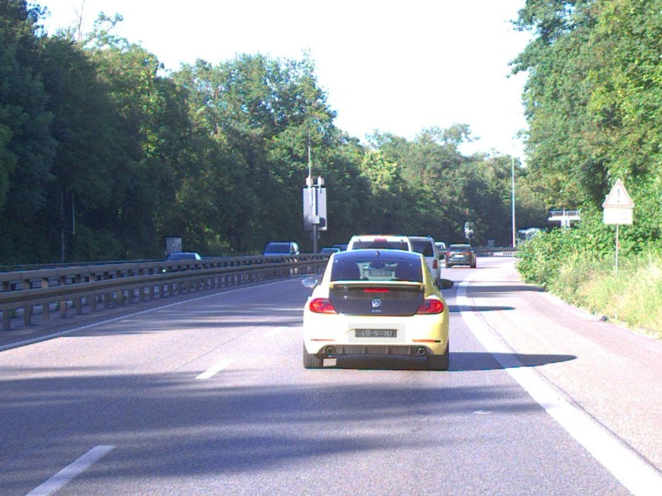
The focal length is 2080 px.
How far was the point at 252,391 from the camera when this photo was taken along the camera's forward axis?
21.2 m

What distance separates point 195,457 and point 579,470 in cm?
272

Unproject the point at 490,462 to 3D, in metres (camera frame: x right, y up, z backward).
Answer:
(1.11, -1.49, -14.48)

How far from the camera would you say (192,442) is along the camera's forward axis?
51.7 feet

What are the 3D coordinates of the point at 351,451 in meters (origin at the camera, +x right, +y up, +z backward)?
(0.14, -1.48, -15.20)

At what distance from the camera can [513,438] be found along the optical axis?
16437 mm

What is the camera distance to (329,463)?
1436 cm

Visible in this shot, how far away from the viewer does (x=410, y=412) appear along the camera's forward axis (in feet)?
61.6

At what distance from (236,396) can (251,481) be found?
6841 mm

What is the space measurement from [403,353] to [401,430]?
6809 millimetres

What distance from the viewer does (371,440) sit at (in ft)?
52.4

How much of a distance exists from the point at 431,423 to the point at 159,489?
5165 millimetres

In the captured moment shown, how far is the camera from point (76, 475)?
13504 mm

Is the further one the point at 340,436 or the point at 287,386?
the point at 287,386

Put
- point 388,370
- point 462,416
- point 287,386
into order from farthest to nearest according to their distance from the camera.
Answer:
point 388,370 > point 287,386 > point 462,416

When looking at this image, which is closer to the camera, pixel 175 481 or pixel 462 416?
pixel 175 481

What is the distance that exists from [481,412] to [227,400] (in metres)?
2.62

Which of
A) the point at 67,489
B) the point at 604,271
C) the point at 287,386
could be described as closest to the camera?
the point at 67,489

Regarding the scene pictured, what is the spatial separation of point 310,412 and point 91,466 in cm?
488

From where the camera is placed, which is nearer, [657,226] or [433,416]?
[433,416]

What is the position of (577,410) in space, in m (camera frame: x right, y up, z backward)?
(2.29, -1.50, -19.28)

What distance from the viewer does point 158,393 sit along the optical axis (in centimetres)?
2089

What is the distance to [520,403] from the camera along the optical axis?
1987 cm
